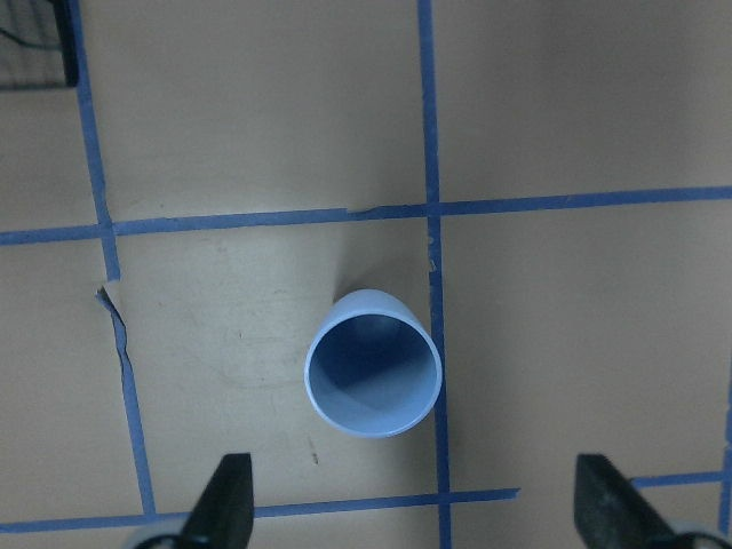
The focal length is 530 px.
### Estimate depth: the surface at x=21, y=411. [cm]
~41.1 centimetres

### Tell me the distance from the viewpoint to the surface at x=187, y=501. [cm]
~43.1 centimetres

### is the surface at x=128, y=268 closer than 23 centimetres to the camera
no

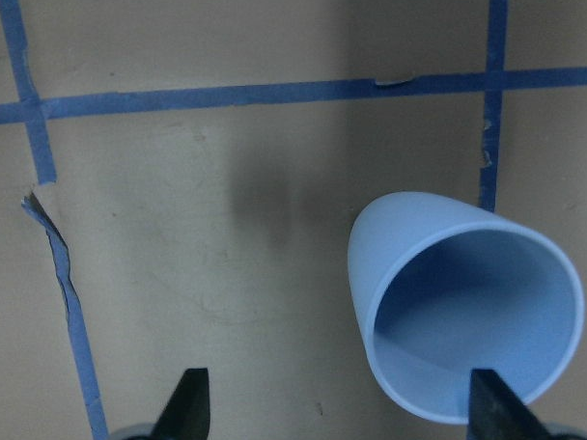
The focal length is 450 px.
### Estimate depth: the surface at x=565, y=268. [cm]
~16.3 centimetres

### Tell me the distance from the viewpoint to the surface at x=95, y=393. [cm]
~27.2 centimetres

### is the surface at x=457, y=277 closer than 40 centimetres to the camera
yes

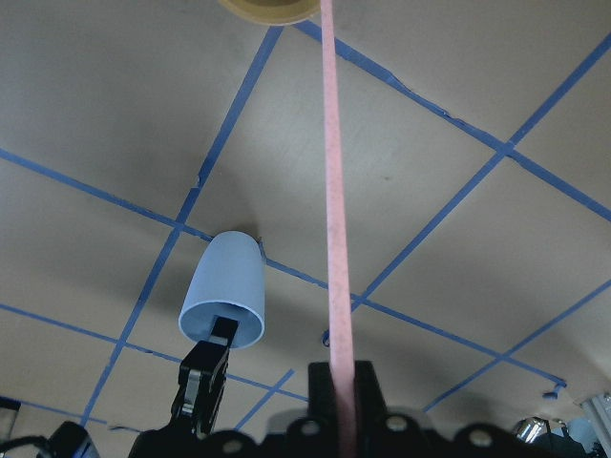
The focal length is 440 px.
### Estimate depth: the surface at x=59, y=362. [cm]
~64.1 centimetres

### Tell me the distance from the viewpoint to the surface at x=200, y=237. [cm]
~49.1 centimetres

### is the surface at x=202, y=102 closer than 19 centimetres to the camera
no

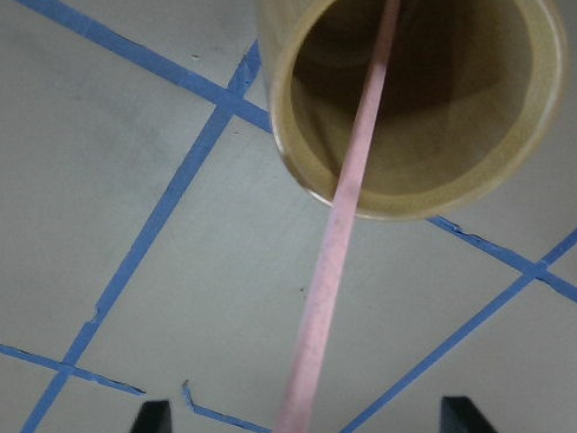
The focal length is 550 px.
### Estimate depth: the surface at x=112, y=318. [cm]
~37.1 centimetres

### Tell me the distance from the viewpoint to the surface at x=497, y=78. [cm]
~18.0 centimetres

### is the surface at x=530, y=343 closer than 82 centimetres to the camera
yes

